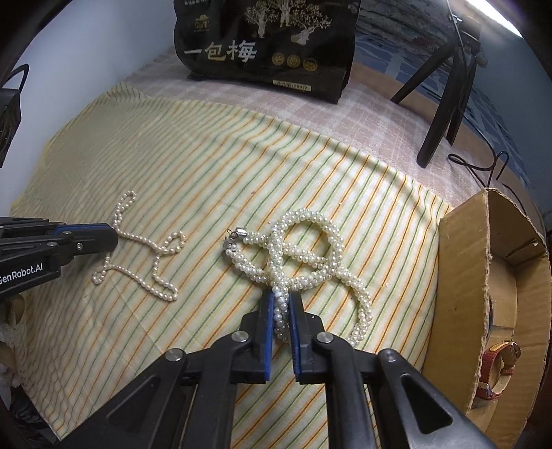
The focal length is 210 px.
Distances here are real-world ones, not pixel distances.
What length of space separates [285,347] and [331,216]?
0.09 m

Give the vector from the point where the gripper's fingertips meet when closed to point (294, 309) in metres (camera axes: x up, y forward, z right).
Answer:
(0.002, -0.028, 0.007)

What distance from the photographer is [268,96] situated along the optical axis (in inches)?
8.14

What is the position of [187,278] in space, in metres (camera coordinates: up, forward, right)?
(-0.025, 0.130, -0.059)

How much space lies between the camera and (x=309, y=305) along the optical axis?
4.97 inches

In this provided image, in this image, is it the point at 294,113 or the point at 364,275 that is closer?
the point at 364,275

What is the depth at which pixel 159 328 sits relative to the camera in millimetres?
117

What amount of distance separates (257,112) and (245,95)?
0.158 ft

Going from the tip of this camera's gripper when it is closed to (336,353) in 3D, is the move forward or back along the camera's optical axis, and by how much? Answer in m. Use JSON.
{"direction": "back", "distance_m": 0.060}

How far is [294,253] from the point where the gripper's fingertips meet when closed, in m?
0.03

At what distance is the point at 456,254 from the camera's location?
107mm

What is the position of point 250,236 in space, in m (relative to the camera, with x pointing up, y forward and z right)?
(0.002, 0.139, -0.018)

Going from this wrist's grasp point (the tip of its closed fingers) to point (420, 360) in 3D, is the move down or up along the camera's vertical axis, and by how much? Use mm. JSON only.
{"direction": "down", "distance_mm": 50}

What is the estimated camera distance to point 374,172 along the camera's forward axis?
16.2cm

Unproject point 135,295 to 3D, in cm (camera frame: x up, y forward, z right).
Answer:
(-4.0, 12.4, -10.2)

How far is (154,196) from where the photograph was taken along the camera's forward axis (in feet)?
0.50

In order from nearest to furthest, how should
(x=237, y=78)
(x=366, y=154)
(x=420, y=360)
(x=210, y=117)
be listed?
1. (x=420, y=360)
2. (x=366, y=154)
3. (x=210, y=117)
4. (x=237, y=78)

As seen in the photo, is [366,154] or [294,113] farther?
[294,113]

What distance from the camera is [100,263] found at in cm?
13.1

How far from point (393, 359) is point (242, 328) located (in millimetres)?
65

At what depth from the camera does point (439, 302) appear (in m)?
0.12

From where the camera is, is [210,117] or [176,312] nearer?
[176,312]

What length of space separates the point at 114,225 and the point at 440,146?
37.7 centimetres

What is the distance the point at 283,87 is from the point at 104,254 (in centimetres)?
26.0

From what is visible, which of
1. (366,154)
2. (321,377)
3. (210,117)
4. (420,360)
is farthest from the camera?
(210,117)

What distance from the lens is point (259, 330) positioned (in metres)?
0.08

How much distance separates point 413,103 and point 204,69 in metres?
0.32
